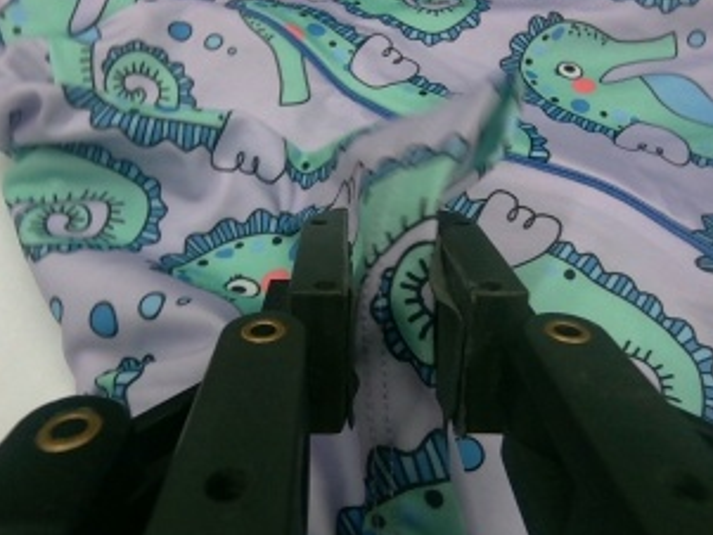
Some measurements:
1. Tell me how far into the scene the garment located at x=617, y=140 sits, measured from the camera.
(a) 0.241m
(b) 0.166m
b
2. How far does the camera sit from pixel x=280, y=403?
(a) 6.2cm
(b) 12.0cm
a
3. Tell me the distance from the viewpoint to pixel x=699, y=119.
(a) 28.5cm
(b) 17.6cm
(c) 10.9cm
b
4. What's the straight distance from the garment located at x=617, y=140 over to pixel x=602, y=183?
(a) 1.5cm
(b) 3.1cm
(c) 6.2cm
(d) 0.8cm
b
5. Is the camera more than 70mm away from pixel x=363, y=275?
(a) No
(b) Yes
b
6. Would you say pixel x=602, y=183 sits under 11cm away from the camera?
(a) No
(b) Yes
a
